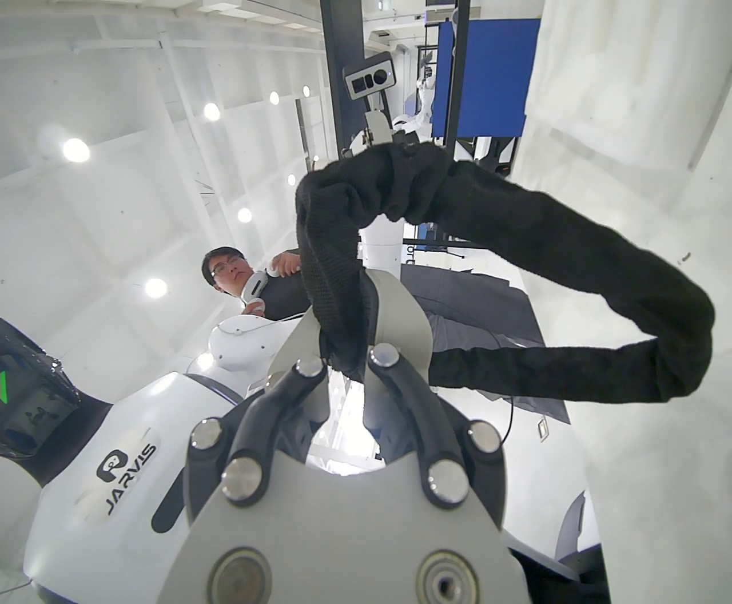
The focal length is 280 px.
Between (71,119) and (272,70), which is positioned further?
(272,70)

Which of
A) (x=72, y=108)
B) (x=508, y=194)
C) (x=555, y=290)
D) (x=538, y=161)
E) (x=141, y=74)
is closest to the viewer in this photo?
(x=508, y=194)

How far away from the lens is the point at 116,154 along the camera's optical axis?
318.5 cm

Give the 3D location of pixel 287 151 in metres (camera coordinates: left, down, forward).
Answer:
(1.366, -3.017, 5.711)

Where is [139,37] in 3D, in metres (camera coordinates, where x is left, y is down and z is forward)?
(2.536, -3.115, 3.002)

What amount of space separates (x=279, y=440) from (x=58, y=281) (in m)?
4.113

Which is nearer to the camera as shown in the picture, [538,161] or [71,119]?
[538,161]

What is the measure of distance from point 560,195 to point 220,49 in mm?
5613

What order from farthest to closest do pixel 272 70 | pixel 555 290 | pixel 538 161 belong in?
pixel 272 70
pixel 538 161
pixel 555 290

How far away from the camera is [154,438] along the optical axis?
1.025ft

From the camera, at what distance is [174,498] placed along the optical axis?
11.21 inches

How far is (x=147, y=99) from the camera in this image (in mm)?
3334

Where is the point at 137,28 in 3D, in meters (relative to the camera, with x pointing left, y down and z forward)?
(2.537, -3.187, 2.946)

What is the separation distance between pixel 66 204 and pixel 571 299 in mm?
4263

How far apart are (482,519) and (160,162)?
4.835 meters

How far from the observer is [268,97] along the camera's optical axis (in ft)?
16.587

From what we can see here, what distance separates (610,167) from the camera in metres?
0.257

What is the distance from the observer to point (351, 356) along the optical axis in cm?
10.8

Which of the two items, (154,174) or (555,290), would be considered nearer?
(555,290)

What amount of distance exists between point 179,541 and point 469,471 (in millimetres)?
361

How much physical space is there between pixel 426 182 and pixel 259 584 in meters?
0.115

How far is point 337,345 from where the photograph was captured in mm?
106

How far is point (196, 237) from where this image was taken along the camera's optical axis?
13.899ft
